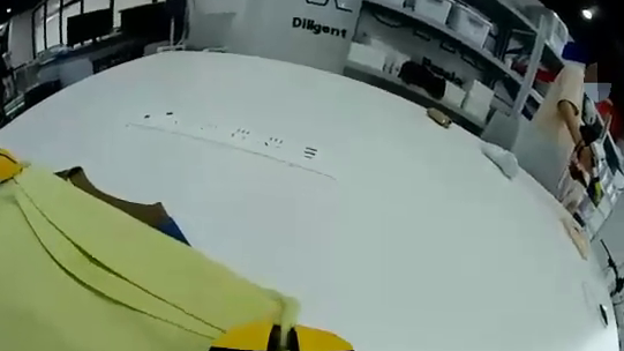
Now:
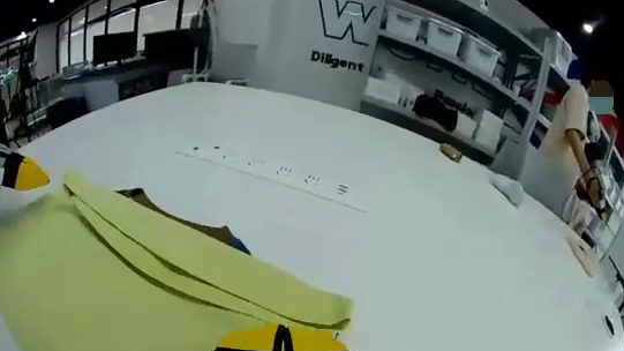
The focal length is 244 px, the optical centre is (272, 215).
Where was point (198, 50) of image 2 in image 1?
[175, 21]
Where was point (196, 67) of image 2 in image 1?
[173, 38]
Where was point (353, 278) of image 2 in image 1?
[320, 265]
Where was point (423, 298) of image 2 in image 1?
[410, 288]
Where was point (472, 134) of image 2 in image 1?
[461, 103]
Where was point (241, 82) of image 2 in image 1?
[219, 50]
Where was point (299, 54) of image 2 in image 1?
[279, 21]
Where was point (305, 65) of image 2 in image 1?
[285, 31]
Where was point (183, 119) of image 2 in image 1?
[145, 89]
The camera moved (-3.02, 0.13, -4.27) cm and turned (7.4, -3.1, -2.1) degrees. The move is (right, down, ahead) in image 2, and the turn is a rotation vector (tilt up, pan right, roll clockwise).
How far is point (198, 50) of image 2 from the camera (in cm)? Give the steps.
In image 1: (175, 21)
Lens distortion: too large to triangulate
Depth by eye: about 194.1 cm
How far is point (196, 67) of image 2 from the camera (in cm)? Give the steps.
In image 1: (173, 38)
Lens distortion: too large to triangulate
Depth by eye: about 207.9 cm
